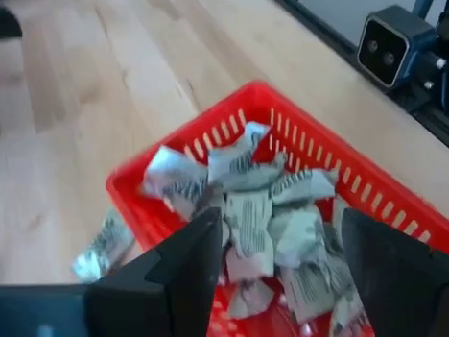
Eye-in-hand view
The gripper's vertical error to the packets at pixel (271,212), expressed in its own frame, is 1.3 inches down.
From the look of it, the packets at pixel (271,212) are 7.3 inches from the camera.
